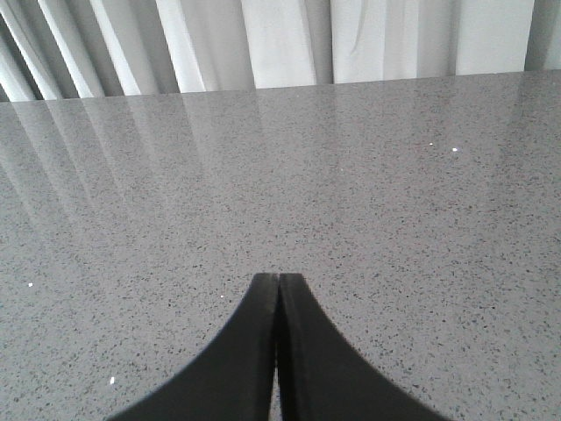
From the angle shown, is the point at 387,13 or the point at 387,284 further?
the point at 387,13

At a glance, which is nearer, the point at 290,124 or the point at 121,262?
the point at 121,262

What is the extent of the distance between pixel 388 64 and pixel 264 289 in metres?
0.637

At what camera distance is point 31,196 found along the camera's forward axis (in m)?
0.551

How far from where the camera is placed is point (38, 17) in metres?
0.716

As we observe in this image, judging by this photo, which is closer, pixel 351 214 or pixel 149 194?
pixel 351 214

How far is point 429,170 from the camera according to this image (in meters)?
0.478

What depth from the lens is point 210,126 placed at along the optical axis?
2.085 feet

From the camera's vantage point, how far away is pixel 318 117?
613 millimetres

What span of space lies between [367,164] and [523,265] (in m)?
0.199

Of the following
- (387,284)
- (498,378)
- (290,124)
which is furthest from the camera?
(290,124)

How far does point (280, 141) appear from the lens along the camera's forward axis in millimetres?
573

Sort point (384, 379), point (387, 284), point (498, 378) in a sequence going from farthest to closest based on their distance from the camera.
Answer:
point (387, 284) → point (498, 378) → point (384, 379)

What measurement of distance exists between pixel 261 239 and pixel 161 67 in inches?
18.60

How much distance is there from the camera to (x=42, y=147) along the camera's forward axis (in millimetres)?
651

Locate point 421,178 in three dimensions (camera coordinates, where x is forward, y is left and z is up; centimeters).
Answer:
(46.8, -15.5, 2.3)

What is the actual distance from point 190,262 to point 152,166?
0.203 meters

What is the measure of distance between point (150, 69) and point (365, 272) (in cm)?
57.2

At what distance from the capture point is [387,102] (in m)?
0.621

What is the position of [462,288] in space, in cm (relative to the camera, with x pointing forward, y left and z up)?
(34.7, -14.7, -7.0)

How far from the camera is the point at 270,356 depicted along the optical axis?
0.259 feet

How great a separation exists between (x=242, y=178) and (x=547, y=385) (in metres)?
0.351

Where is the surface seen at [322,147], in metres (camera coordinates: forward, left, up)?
(0.547, -0.056, 0.066)
